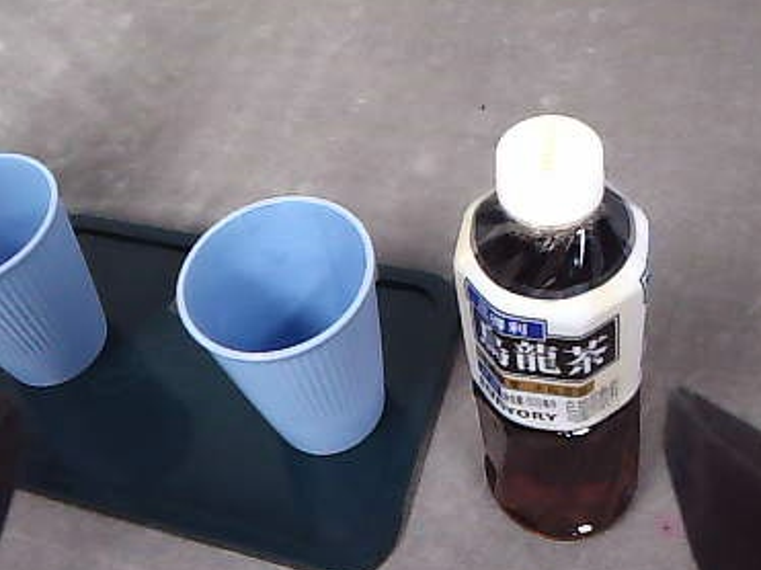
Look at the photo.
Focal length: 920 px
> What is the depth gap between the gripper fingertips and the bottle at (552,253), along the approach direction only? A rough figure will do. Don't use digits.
One hundred forty-four millimetres.
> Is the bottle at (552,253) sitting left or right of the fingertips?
Right.
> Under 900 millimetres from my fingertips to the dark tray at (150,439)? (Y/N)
Y.
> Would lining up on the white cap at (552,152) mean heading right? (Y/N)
Y.
